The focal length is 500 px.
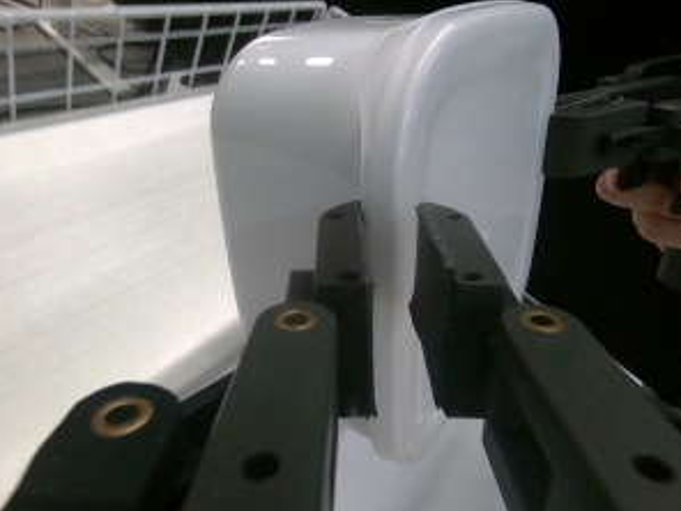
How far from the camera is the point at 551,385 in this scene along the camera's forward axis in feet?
0.198

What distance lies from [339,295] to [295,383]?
0.076ft

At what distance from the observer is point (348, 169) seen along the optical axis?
0.137 metres

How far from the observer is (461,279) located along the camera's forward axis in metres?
0.080

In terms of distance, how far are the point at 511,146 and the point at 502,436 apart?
0.143 metres

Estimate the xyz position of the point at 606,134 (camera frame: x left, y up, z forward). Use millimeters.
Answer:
(-100, 45, 184)

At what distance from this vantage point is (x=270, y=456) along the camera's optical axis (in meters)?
0.053

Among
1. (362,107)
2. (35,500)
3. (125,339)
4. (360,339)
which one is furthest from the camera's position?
(125,339)

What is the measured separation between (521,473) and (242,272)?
134mm

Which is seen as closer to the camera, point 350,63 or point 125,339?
point 350,63

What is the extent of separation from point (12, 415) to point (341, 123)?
259 millimetres

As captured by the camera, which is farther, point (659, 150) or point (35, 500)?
point (659, 150)

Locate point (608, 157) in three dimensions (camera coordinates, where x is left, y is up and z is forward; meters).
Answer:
(-0.102, 0.037, 0.186)

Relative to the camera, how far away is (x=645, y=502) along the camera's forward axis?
44 mm

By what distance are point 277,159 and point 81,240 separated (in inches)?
10.85

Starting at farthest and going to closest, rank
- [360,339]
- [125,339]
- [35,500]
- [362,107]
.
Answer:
[125,339] → [362,107] → [360,339] → [35,500]

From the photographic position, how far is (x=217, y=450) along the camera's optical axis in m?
0.053

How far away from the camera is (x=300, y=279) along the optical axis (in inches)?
3.67

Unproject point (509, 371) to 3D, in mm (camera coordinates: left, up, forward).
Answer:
(-24, -16, 69)

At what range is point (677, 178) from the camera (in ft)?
0.653

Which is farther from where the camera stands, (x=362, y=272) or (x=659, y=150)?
(x=659, y=150)

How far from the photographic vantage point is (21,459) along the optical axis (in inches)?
10.41
